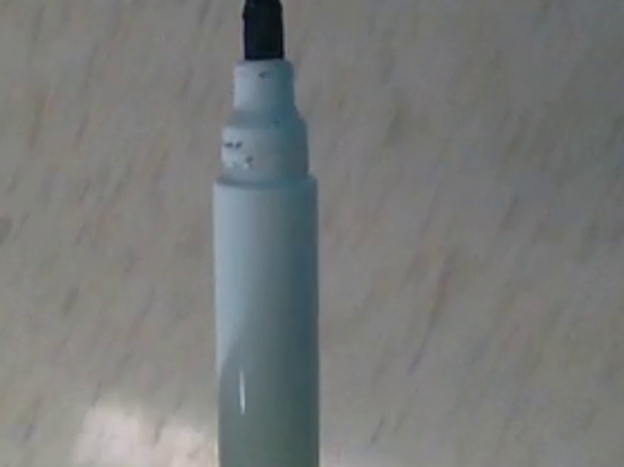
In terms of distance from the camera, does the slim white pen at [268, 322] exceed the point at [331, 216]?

Nope.

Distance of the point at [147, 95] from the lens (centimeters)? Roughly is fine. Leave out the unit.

19

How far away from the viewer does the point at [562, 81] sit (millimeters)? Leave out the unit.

159

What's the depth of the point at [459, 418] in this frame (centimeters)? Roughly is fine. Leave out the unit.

17

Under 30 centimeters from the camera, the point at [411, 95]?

Yep.

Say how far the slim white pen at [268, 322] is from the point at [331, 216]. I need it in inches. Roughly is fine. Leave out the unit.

4

